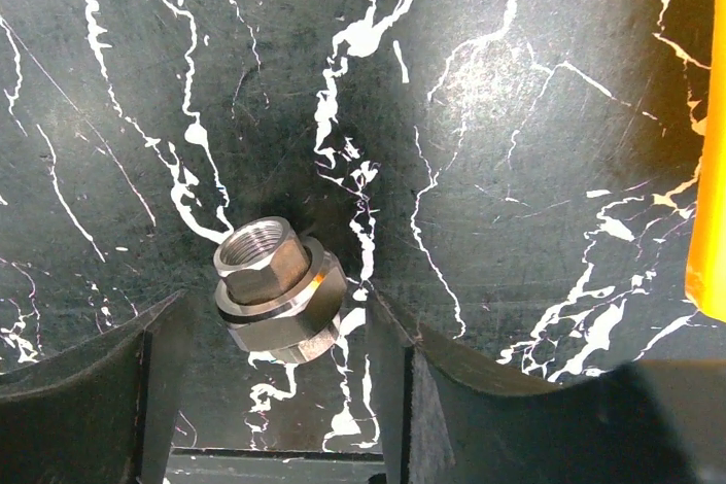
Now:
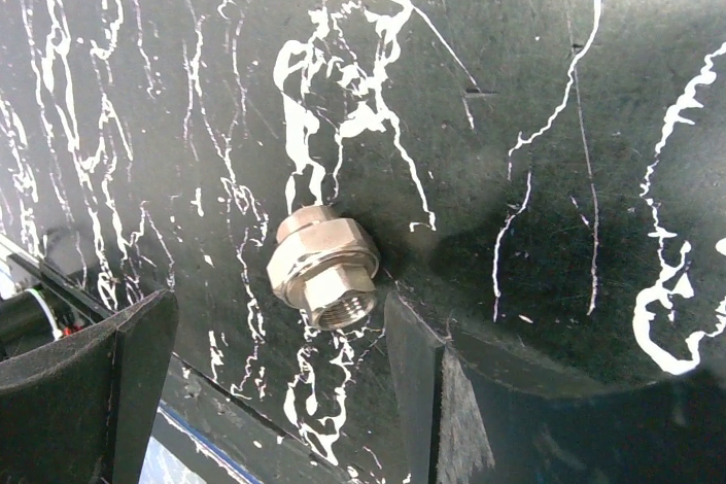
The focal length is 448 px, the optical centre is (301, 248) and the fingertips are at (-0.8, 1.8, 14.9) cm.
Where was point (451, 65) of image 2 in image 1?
out of view
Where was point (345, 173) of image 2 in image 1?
out of view
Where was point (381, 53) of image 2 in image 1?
out of view
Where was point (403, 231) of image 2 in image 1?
out of view
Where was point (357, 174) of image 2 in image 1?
out of view
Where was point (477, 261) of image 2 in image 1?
[56, 216]
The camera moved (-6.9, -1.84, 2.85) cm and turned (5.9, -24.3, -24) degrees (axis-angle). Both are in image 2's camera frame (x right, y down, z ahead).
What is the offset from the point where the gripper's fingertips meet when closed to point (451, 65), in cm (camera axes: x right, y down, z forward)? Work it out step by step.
Same point in image 1: out of view, so can't triangulate
Depth by eye: about 13.8 cm
Right of the camera = (x - centre x) * depth / focal length = (451 - 301) * 13.8 / 448 = 4.6 cm
Down from the camera = (y - centre y) * depth / focal length = (65 - 248) * 13.8 / 448 = -5.6 cm
From the fingertips = (right, down, depth) - fingertips = (4.6, -5.6, 13.8) - (-0.8, 1.8, 14.9) = (5.4, -7.4, -1.1) cm
Between the fingers? no
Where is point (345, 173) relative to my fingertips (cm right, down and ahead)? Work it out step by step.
Same point in image 1: out of view, so can't triangulate
Depth by eye: about 17.7 cm
Right of the camera = (x - centre x) * depth / focal length = (345 - 301) * 17.7 / 448 = 1.7 cm
Down from the camera = (y - centre y) * depth / focal length = (173 - 248) * 17.7 / 448 = -3.0 cm
From the fingertips = (right, down, depth) - fingertips = (1.7, -3.0, 17.7) - (-0.8, 1.8, 14.9) = (2.5, -4.8, 2.8) cm
Between the fingers? no
